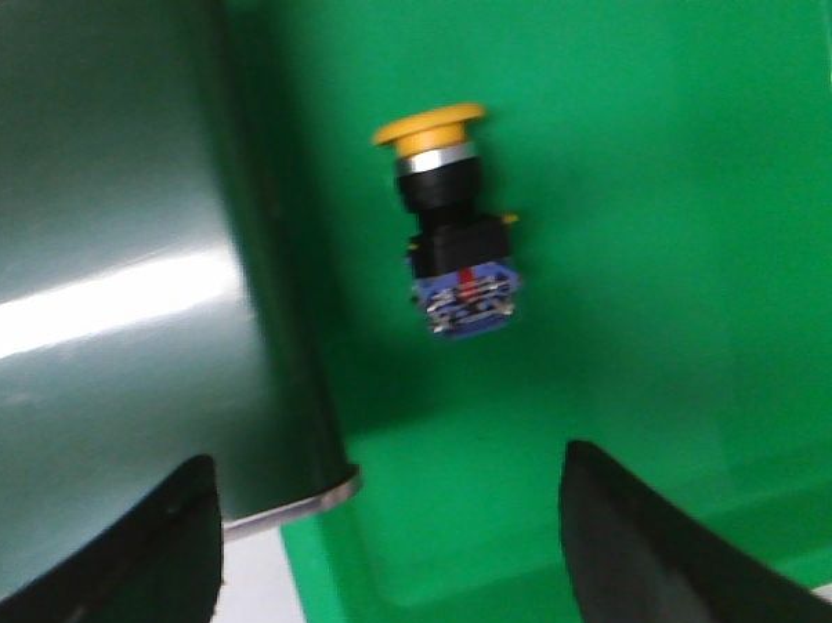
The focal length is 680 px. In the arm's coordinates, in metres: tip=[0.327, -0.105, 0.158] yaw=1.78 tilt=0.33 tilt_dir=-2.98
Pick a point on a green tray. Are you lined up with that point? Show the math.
Green tray: pixel (655, 138)
Where the gripper would land: (393, 389)
Gap right in the picture ≈ 0.102 m
Gap up in the picture ≈ 0.093 m
Picture right, in the arm's axes = (cos(yaw), sin(yaw)) = (cos(1.78), sin(1.78)) = (-0.208, 0.978)
Picture up, in the arm's axes = (-sin(yaw), cos(yaw)) = (-0.978, -0.208)
Move = gap right × picture right + gap up × picture up = 0.102 × (-0.208, 0.978) + 0.093 × (-0.978, -0.208) = (-0.112, 0.080) m
Goal = tip + move = (0.327, -0.105) + (-0.112, 0.080) = (0.215, -0.025) m
Length of the move = √((-0.112)² + 0.080²) = 0.138 m
Lined up (within 0.02 m)? 0.138 ≥ 0.02, so no
